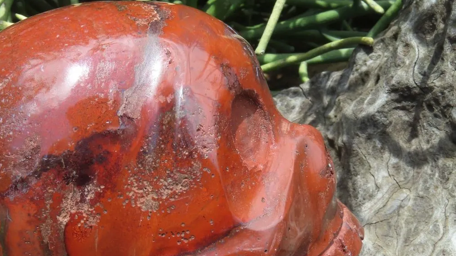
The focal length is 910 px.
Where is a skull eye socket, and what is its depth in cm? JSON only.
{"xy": [249, 123], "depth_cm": 28.8}
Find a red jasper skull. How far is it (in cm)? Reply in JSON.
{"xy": [136, 204], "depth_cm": 26.8}
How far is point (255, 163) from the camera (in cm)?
28.3
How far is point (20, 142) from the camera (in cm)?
26.7
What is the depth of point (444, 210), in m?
0.349
